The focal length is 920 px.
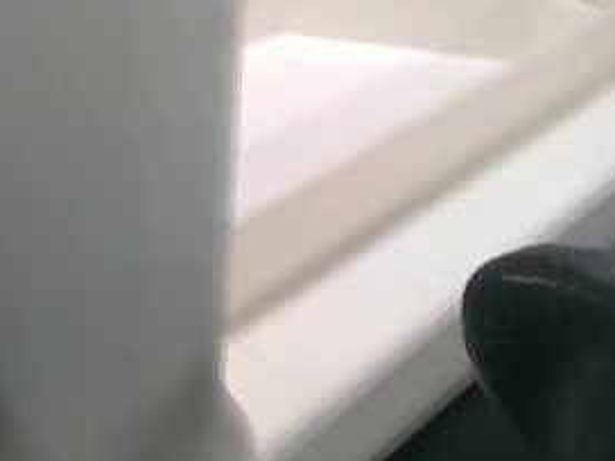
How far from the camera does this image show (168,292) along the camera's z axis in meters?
0.093

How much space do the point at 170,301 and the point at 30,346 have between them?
0.050 ft

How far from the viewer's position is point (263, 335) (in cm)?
19.1

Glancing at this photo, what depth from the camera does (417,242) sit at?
22.8 cm

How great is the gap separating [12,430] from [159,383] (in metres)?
0.017

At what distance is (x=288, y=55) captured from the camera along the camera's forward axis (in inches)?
12.86

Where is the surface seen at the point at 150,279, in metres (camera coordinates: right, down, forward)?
(-0.016, 0.005, 0.091)

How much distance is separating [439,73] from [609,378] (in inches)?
9.68

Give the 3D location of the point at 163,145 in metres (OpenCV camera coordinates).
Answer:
(-0.013, -0.008, 0.085)

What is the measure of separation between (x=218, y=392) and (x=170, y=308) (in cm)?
1.9

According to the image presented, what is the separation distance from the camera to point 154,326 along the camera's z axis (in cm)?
9.4

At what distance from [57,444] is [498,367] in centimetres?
4.7

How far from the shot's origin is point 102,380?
0.309 ft

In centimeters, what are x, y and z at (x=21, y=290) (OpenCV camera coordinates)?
(-2.8, 0.6, 8.8)

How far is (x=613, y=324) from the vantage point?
82mm

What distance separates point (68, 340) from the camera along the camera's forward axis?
91 mm

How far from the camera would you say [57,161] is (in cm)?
8.1
